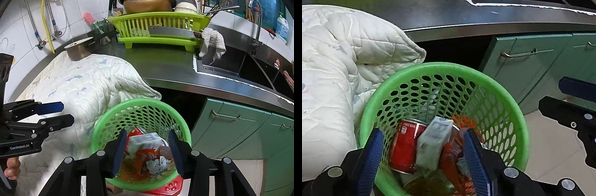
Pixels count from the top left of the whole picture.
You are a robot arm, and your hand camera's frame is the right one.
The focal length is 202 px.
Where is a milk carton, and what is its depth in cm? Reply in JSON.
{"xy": [433, 142], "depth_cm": 37.5}
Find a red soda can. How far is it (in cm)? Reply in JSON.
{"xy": [404, 149], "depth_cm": 38.3}
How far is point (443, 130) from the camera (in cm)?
38.9
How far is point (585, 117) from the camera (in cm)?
10.9
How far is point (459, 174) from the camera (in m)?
0.35
